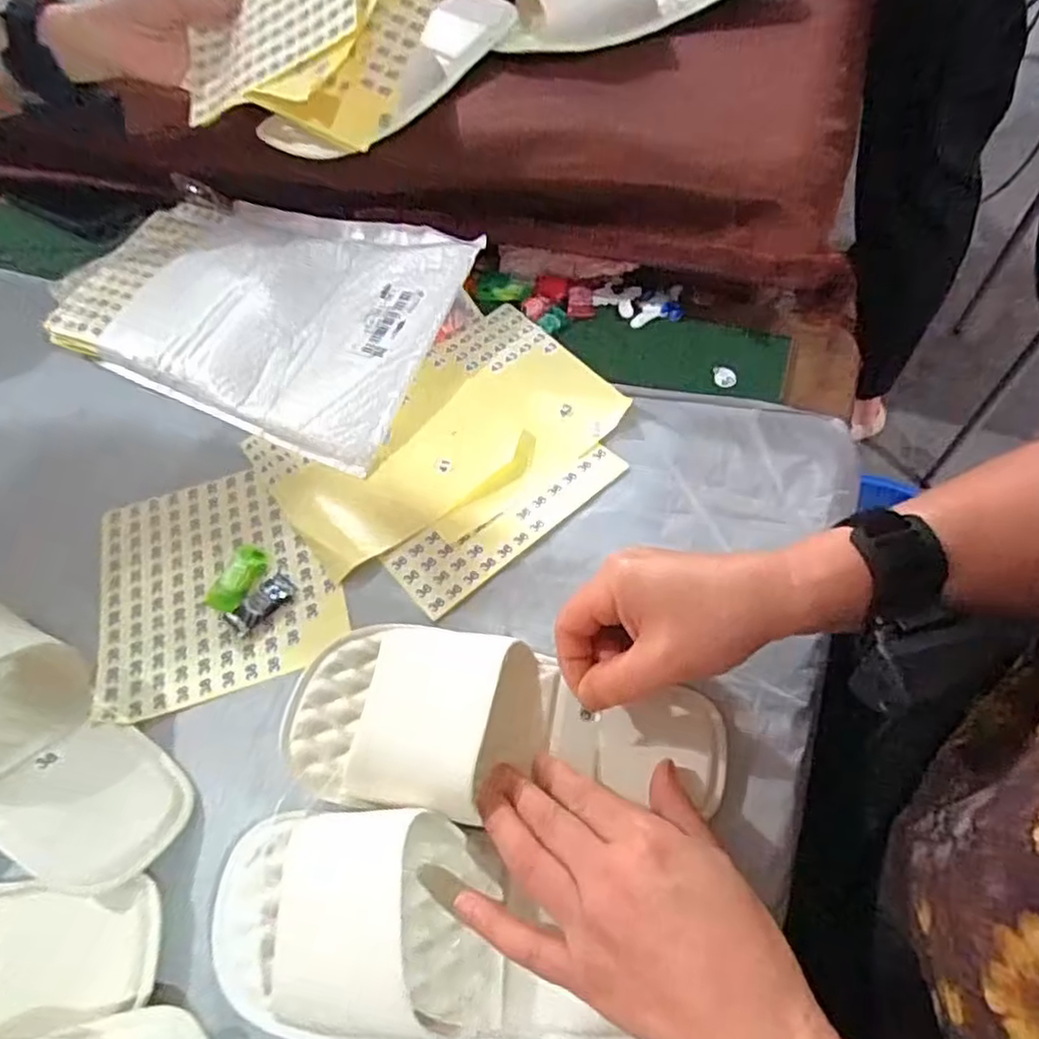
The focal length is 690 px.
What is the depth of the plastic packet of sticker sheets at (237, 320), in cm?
57.4
